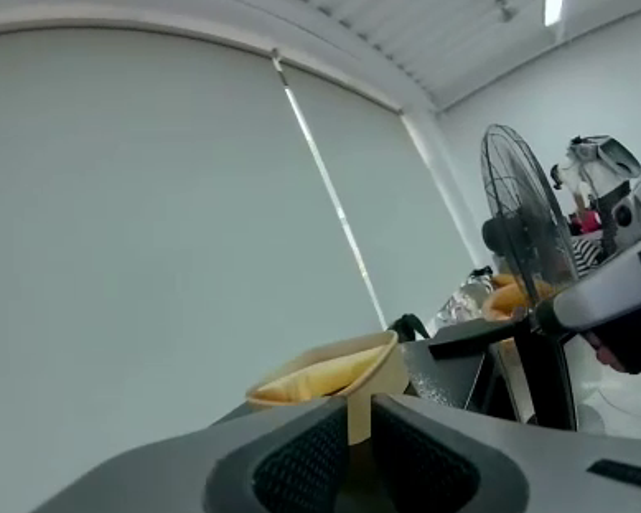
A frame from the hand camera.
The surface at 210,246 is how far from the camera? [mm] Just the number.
757
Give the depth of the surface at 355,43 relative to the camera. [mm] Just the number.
1622
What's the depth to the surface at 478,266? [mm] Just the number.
2318
